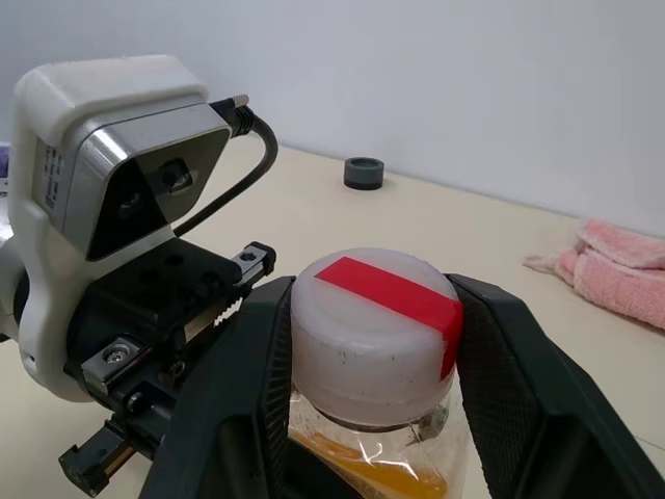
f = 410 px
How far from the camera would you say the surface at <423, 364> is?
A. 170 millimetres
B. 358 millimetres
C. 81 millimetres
C. 81 millimetres
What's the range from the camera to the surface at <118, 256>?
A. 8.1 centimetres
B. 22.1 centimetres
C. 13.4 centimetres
C. 13.4 centimetres
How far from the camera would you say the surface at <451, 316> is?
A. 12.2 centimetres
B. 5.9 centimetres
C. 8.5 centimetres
C. 8.5 centimetres
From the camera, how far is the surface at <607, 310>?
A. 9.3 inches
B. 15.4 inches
B. 15.4 inches
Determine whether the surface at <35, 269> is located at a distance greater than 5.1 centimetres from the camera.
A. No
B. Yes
B. Yes
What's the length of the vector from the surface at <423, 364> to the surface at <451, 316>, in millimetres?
12 millimetres
